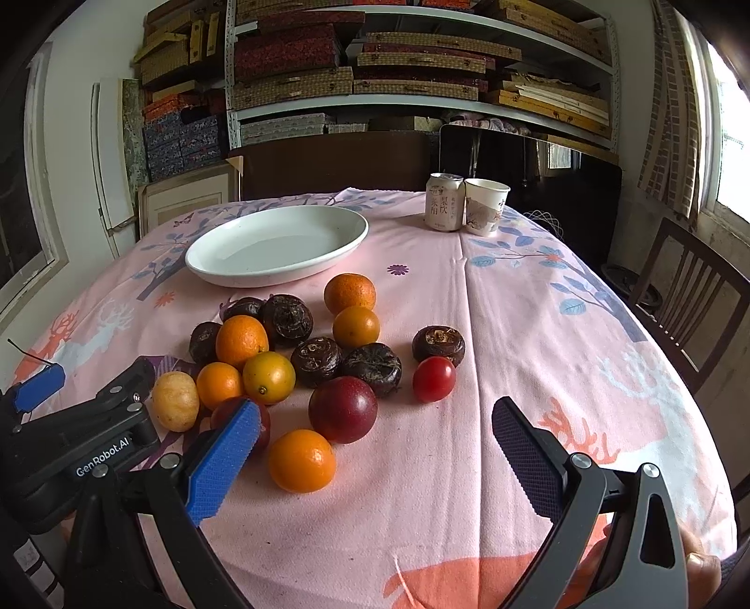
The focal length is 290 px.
### Looking at this photo, what's the depth of the cherry tomato at (434, 378)?
[A] 18 centimeters
[B] 43 centimeters
[C] 28 centimeters
A

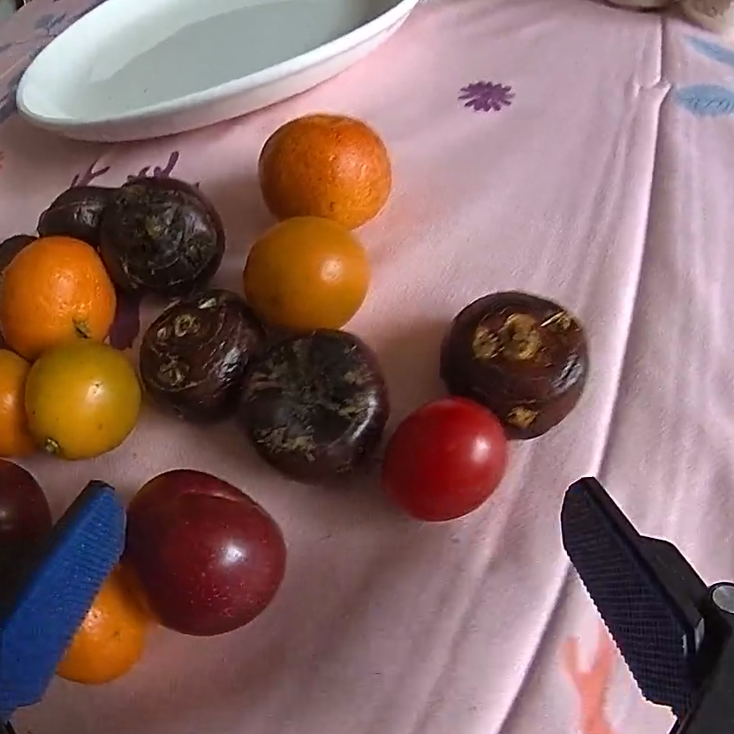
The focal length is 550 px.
### Looking at this photo, what's the depth of the empty white plate at (130, 118)?
[A] 11 centimeters
[B] 39 centimeters
[C] 6 centimeters
[D] 21 centimeters
D

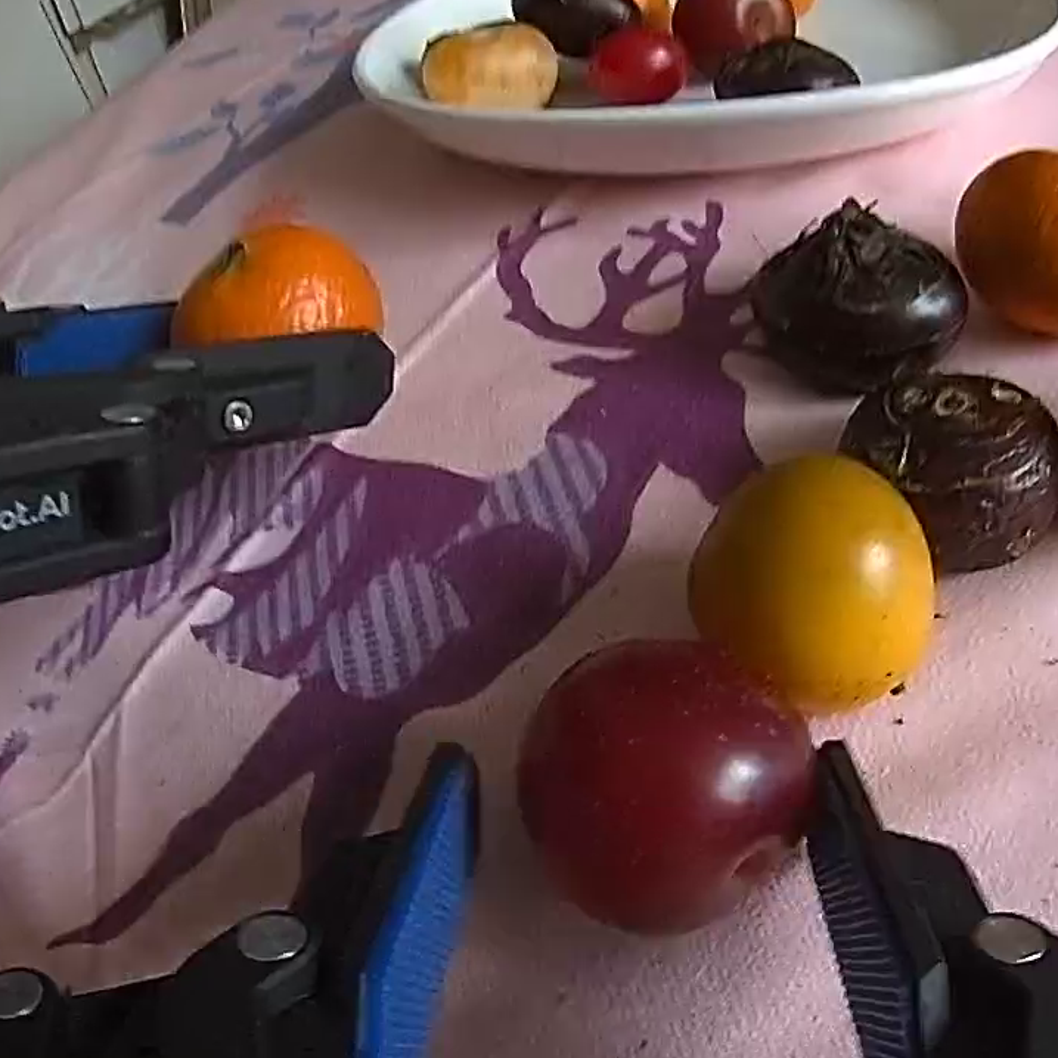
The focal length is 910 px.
### Looking at this photo, what's the depth of the mandarin at (279, 287)?
[A] 7 centimeters
[B] 15 centimeters
B

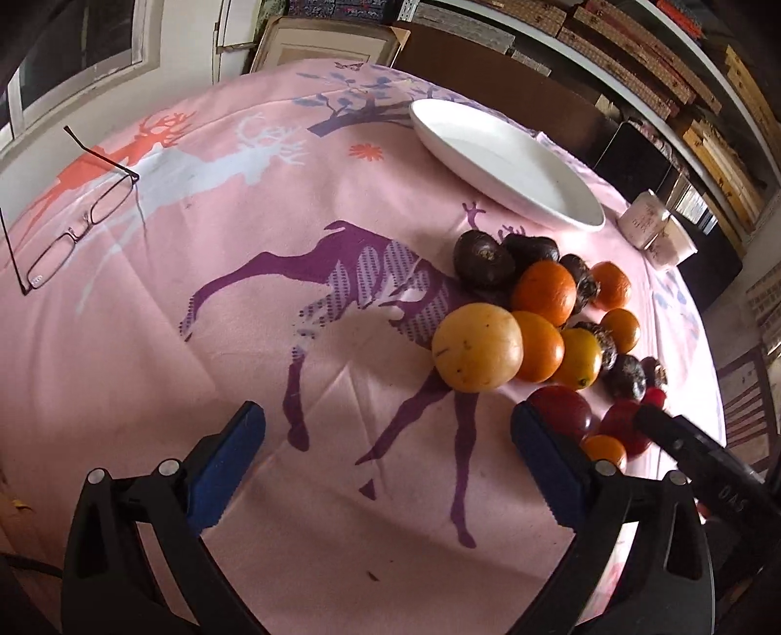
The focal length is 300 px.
### Looking at this photo, what's the depth of the pale yellow fruit at (477, 348)?
[A] 17 centimeters
[B] 12 centimeters
B

